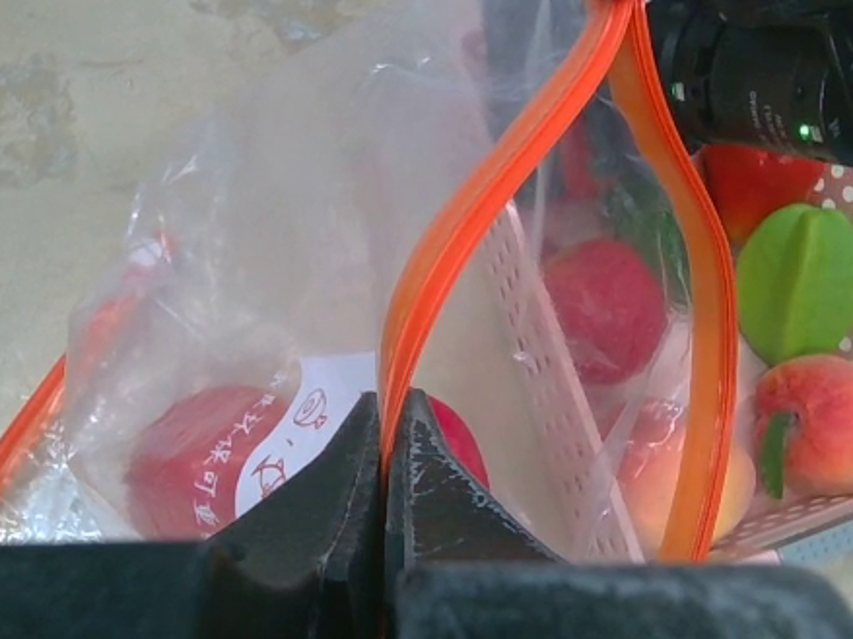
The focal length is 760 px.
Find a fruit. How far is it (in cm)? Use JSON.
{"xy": [828, 432], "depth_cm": 36.9}
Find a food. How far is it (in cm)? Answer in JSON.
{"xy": [609, 300], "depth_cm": 37.3}
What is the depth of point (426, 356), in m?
0.406
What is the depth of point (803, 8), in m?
0.220
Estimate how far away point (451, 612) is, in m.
0.034
